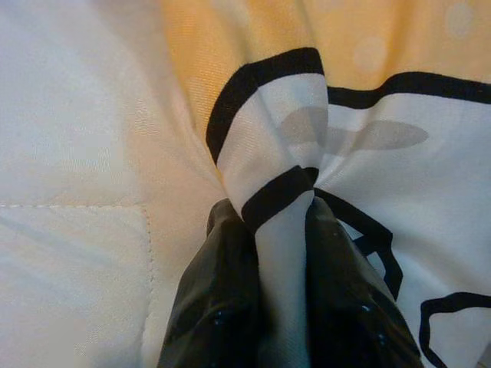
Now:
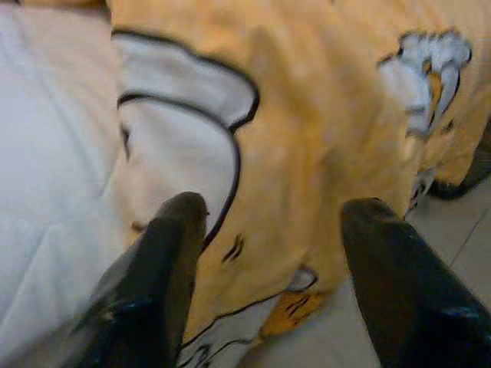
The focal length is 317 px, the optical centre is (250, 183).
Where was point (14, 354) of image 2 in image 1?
out of view
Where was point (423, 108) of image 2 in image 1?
out of view
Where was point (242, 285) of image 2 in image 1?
out of view
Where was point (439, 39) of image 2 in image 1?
out of view
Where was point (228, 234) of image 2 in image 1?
out of view
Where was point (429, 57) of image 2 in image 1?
out of view
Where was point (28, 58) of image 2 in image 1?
out of view
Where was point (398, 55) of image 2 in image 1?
out of view
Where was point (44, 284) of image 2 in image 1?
out of view
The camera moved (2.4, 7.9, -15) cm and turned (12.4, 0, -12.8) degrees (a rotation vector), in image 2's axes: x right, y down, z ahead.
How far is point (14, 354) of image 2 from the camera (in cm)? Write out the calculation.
Match in image 1: out of view, so can't triangulate
Depth by eye ≈ 17.9 cm
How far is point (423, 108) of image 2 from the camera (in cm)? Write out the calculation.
Match in image 1: out of view, so can't triangulate
Depth by eye ≈ 34.8 cm
